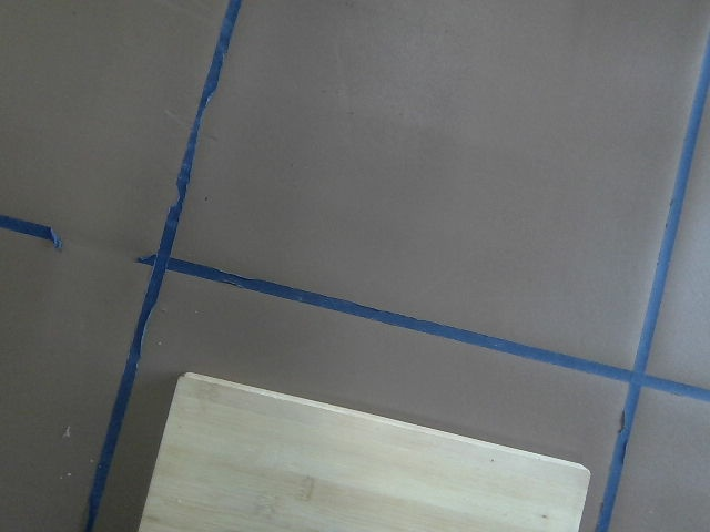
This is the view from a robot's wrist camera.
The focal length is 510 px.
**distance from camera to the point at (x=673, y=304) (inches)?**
The depth is 17.2 inches.

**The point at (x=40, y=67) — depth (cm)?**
The point at (x=40, y=67) sits about 41.2 centimetres away.

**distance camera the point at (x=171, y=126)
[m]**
0.416 metres or so.

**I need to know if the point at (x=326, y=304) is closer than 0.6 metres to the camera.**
yes

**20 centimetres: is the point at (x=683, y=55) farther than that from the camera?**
yes

